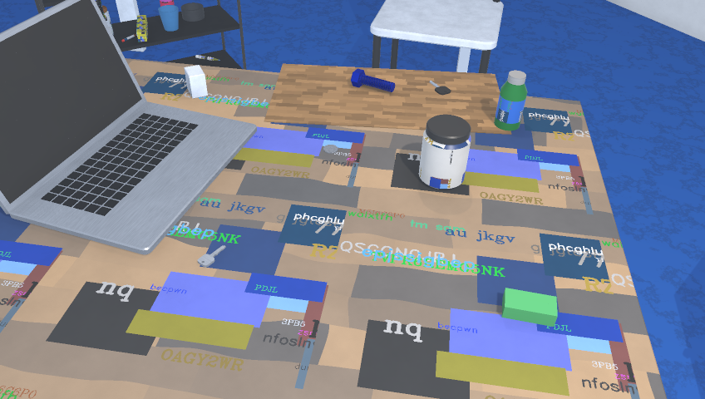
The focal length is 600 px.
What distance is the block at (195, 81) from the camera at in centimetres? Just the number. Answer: 113.2
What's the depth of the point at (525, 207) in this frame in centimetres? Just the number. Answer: 91.8
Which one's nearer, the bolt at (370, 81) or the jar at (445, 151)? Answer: jar
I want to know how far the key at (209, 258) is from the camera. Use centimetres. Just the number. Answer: 81.0
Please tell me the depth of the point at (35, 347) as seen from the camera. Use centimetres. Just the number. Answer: 69.5
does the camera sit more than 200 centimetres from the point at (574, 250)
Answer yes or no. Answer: no
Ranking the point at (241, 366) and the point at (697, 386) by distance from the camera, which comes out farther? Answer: point at (697, 386)
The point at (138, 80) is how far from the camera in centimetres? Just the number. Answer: 120.3
